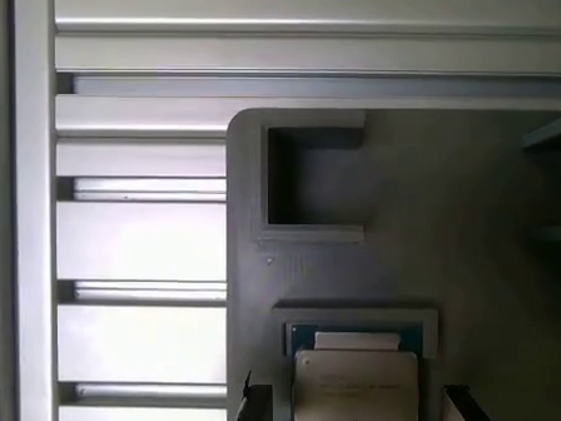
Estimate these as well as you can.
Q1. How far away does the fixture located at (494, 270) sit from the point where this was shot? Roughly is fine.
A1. Around 17 cm.

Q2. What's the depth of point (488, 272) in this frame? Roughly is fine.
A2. About 17 cm from the camera.

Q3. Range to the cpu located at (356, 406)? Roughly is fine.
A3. About 16 cm from the camera.

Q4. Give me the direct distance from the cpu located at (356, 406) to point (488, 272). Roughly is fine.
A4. I'd say 7 cm.

